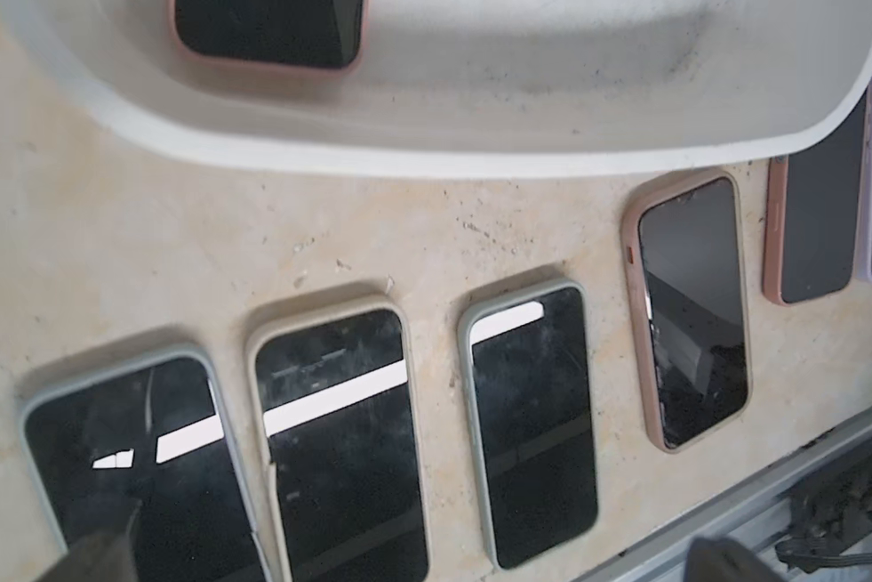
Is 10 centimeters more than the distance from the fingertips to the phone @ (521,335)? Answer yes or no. No
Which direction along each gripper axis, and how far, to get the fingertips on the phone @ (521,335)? Right 6.8 centimeters; down 10.2 centimeters; forward 18.2 centimeters
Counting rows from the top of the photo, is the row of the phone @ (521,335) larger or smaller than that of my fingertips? Smaller
